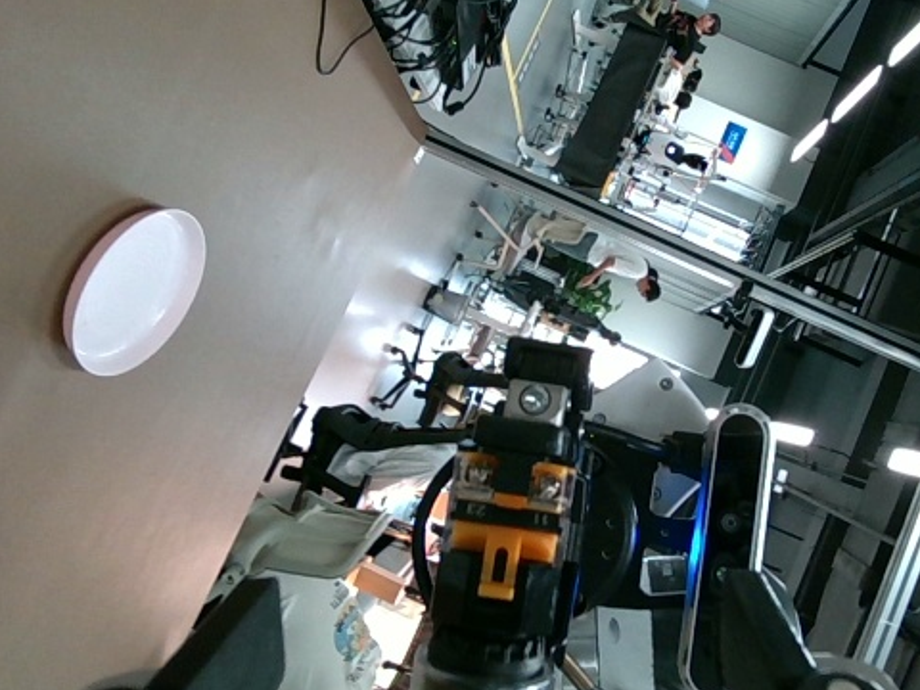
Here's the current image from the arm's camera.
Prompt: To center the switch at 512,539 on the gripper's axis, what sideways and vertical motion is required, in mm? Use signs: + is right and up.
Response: -5, -35

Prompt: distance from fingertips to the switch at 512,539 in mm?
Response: 117

